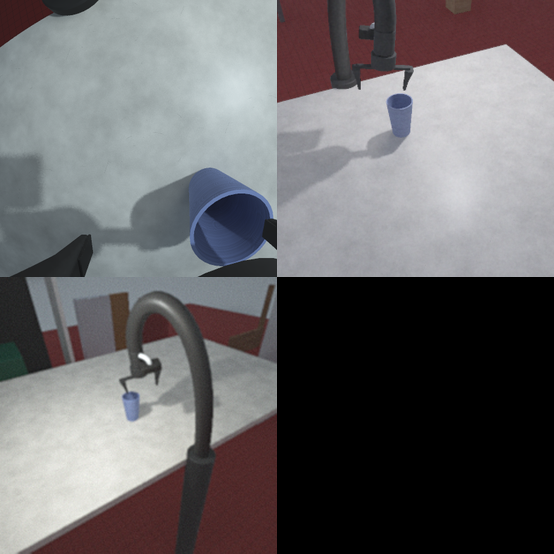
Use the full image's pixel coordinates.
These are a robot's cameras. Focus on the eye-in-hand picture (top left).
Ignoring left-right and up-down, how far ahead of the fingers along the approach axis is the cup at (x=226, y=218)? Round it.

Around 9 centimeters to go.

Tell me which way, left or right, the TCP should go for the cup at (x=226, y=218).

The cup at (x=226, y=218)? right.

